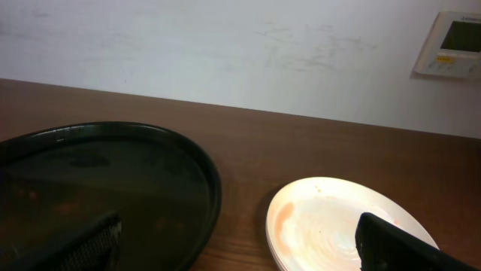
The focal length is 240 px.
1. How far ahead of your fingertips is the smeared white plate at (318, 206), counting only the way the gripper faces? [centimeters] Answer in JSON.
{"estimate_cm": 19.5}
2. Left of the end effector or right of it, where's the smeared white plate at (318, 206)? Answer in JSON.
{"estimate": "right"}
